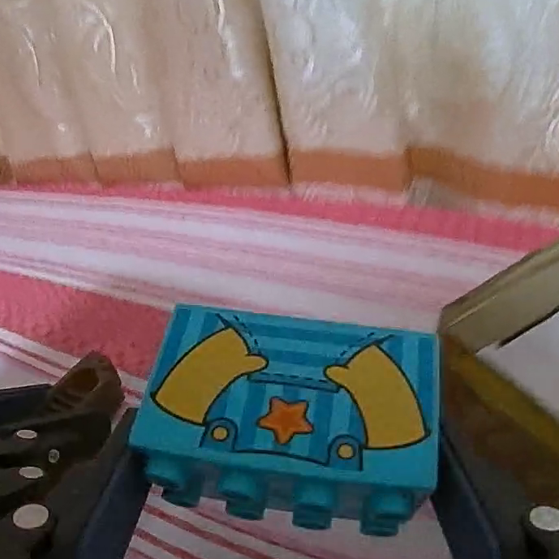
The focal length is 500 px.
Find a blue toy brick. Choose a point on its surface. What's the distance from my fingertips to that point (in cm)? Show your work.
Where the fingertips would meet: at (289, 424), depth: about 12.9 cm
Blue toy brick: at (313, 419), depth: about 9.8 cm
Ahead = object depth - fingertip depth = 9.8 - 12.9 = -3.1 cm
Right of the fingertips: about 0.5 cm
Down from the fingertips: about -1.0 cm
Straight-line distance = sqrt(ahead^2 + right^2 + down^2) = sqrt((-3.1)^2 + 0.5^2 + (-1.0)^2) = 3.3 cm
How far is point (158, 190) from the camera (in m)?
0.414
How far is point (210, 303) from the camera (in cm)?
27.4
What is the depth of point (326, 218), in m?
0.345
